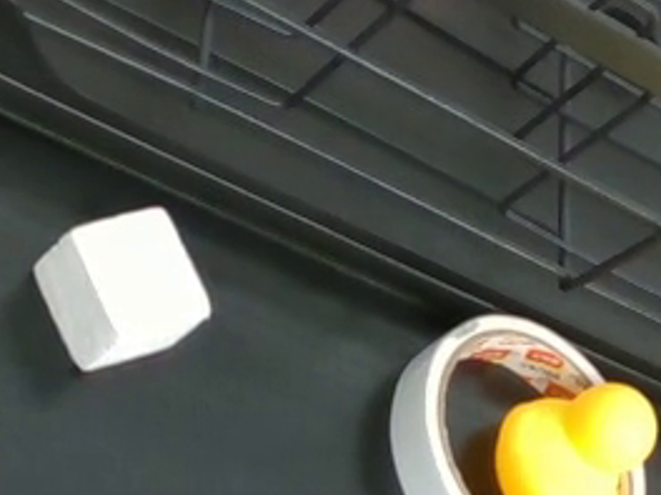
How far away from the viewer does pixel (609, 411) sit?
Approximately 49.0 cm.
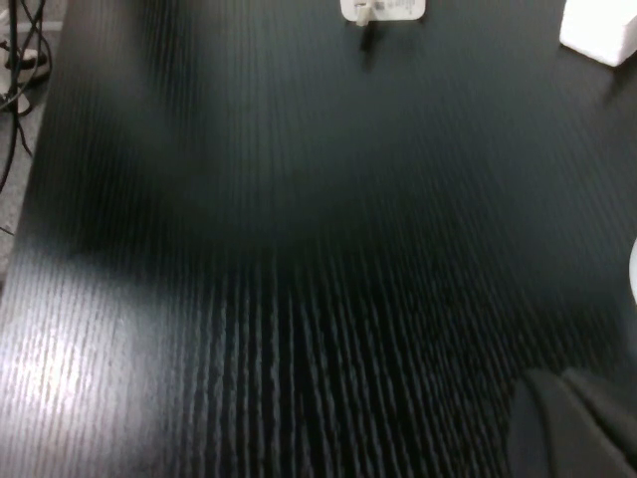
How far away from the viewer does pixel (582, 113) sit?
Approximately 28.8 cm.
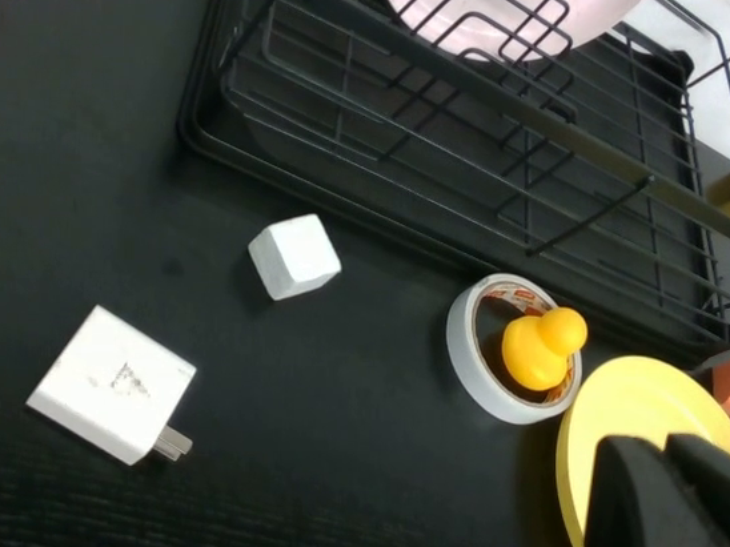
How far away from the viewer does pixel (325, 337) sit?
Approximately 44.6 cm.
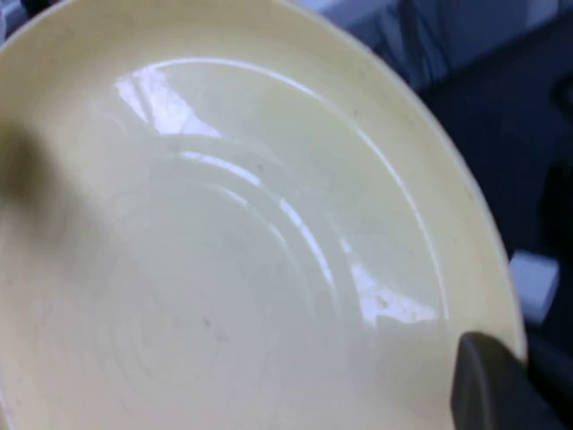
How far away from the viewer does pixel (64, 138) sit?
Approximately 19.1 cm.
